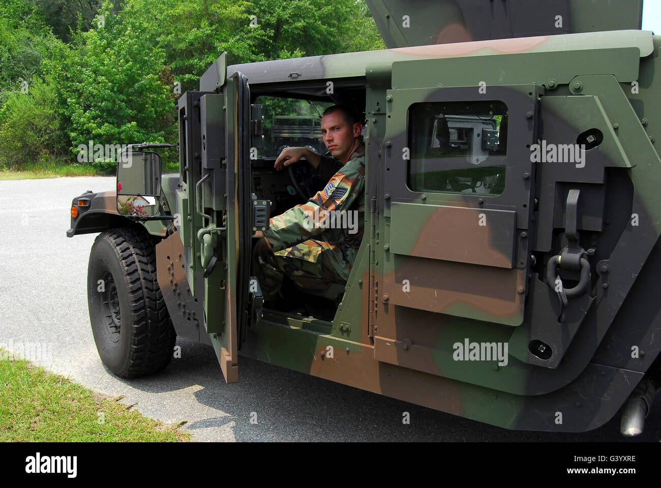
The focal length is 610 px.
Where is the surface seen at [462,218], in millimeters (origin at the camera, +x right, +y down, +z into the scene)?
(524, -100, 2416)

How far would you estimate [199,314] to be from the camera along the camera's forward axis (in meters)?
3.48

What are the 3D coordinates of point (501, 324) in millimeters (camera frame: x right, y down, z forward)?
(692, 327, 2467)

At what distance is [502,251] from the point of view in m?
2.33

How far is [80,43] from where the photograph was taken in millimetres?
28516

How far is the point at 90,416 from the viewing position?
3.52m

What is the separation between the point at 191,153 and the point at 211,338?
3.24 feet

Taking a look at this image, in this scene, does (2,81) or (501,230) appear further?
(2,81)

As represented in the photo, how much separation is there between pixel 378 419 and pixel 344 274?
2.98 feet

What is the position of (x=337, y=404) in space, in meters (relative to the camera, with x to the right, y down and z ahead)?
(0.04, 0.98, 3.71)

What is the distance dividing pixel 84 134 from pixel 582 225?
22.1 meters

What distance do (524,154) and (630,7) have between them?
1.28 metres

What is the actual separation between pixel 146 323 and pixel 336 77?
2011 millimetres

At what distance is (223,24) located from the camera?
81.1ft

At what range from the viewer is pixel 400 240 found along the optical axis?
2.59 m

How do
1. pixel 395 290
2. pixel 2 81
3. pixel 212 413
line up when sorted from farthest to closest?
pixel 2 81 → pixel 212 413 → pixel 395 290

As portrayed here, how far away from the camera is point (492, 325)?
2.49m

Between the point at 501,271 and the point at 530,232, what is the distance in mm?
190

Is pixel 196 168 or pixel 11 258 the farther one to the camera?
pixel 11 258

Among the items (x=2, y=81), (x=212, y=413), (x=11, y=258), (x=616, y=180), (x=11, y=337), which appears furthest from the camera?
(x=2, y=81)

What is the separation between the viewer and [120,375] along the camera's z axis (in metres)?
4.03

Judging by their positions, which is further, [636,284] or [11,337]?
[11,337]

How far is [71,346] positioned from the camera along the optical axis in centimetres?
467
